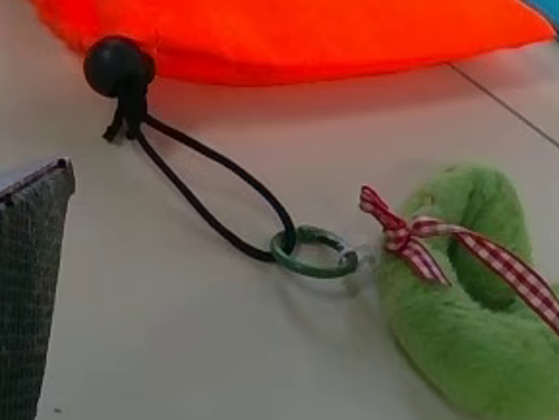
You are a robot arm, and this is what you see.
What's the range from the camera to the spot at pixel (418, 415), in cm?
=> 18.3 cm.
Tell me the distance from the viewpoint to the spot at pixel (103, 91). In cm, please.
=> 21.2 cm.
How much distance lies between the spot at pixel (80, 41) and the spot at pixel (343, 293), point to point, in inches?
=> 4.5 in.
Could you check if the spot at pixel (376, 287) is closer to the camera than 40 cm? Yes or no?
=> Yes.
